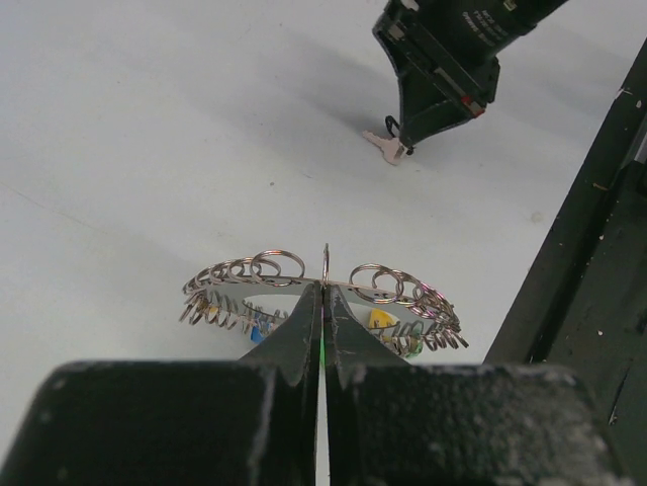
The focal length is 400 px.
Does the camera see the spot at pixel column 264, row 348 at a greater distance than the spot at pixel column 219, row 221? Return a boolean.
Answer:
false
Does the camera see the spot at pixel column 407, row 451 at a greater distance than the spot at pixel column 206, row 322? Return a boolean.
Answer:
false
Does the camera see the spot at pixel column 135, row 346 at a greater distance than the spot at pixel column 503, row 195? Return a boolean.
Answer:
false
